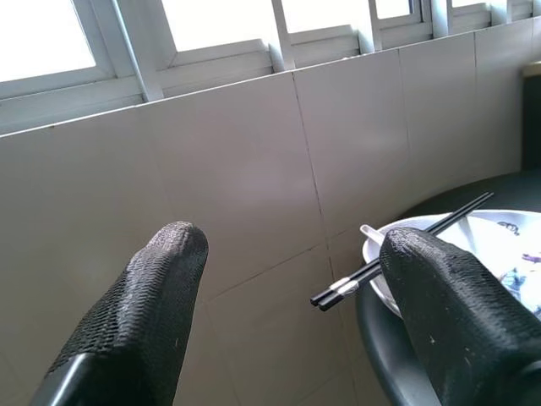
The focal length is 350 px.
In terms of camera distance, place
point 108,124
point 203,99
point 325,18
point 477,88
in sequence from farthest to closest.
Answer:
point 477,88 > point 325,18 > point 203,99 > point 108,124

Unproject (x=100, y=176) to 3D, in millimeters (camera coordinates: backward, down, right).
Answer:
(-337, -26, -171)

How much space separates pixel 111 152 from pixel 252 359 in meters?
0.336

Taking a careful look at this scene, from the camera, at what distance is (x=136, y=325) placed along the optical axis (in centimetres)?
6.0

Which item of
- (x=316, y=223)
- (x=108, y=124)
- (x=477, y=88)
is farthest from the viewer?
(x=477, y=88)

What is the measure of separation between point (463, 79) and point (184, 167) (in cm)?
53.5

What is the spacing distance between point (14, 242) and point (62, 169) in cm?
7.9

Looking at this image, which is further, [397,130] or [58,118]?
[397,130]

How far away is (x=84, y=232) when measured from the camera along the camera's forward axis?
34.0 cm

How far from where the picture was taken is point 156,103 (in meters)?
0.353

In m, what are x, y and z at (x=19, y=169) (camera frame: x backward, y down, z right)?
(-0.303, -0.030, -0.226)

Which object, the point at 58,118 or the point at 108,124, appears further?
the point at 58,118

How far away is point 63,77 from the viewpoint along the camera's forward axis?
0.382 m

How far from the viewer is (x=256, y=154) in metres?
0.426

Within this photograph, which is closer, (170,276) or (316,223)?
(170,276)

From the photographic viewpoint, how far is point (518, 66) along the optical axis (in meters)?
0.702

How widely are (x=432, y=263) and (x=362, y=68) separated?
47.2 cm

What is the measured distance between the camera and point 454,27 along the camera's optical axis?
0.693 meters

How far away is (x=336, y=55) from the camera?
567mm

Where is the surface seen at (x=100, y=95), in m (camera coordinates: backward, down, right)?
(-0.397, -0.125, -0.201)

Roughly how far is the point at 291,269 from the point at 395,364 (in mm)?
222

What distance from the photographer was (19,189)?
306mm

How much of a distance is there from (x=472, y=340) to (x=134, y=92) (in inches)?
17.23
